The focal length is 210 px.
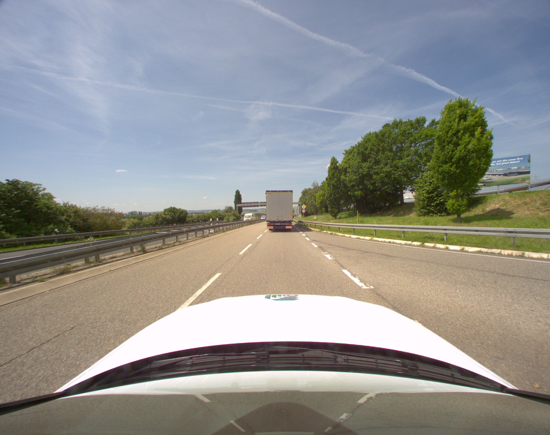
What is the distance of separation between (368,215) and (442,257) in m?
25.4

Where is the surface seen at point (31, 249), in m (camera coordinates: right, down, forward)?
(-17.60, 2.31, 14.65)

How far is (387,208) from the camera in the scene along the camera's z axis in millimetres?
29710

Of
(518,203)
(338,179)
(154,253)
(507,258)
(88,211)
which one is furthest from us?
(338,179)

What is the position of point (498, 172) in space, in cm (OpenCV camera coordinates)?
(2441, -476, 2281)

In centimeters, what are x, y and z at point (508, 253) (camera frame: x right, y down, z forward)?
(790, 125, 709)

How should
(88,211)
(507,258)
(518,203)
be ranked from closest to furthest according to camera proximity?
(507,258) → (518,203) → (88,211)

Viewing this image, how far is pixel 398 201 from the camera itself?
94.4 feet

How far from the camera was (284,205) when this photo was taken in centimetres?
1913

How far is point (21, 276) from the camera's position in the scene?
5.17 meters

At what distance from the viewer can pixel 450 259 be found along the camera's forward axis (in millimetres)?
6747

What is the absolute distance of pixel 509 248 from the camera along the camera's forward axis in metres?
7.29

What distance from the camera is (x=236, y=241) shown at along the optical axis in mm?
12820

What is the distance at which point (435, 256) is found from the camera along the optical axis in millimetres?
7213

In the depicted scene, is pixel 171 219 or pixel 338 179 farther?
pixel 171 219

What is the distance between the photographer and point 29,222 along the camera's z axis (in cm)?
1846

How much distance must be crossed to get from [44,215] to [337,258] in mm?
27130

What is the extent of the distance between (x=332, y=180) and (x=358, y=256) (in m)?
26.0

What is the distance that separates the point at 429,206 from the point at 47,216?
3586 centimetres

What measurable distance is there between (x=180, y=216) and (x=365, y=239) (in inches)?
2180

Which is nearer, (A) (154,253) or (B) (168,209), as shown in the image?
(A) (154,253)

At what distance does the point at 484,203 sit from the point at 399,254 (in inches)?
594

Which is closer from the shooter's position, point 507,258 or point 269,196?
point 507,258
